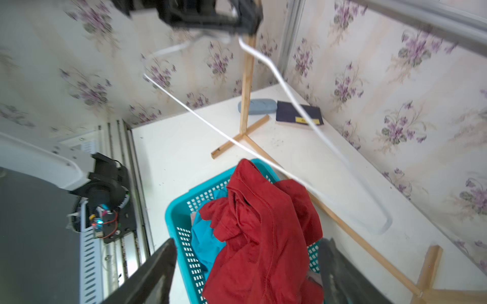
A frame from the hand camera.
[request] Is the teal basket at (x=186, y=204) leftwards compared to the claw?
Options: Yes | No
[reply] Yes
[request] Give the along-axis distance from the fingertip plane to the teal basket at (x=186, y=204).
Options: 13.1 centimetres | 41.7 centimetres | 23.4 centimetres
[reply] 23.4 centimetres
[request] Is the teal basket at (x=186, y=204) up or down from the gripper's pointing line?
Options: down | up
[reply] down
